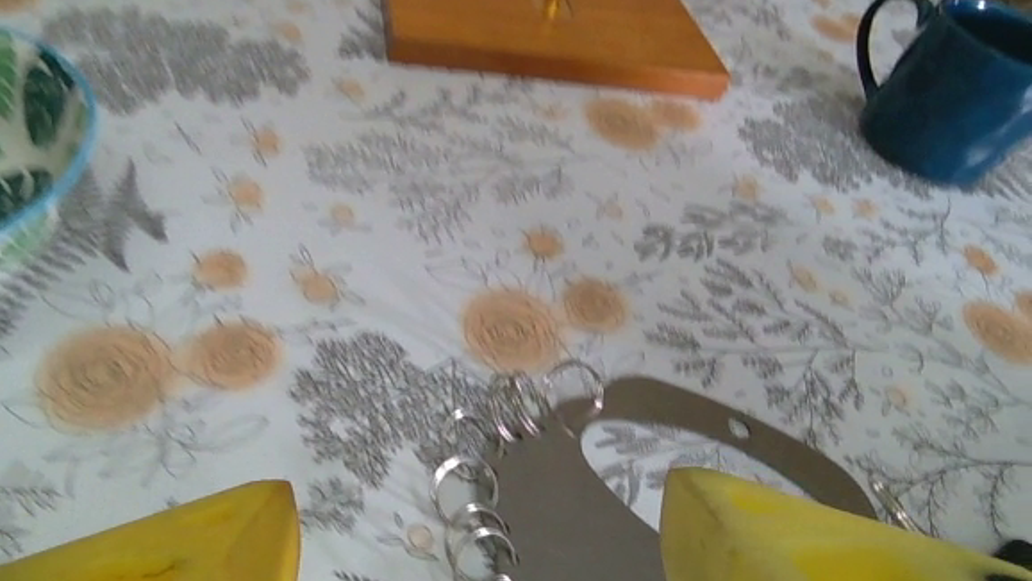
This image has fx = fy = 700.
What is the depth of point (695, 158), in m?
0.390
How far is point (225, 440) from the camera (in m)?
0.223
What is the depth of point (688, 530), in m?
0.082
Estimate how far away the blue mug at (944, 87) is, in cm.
40.9
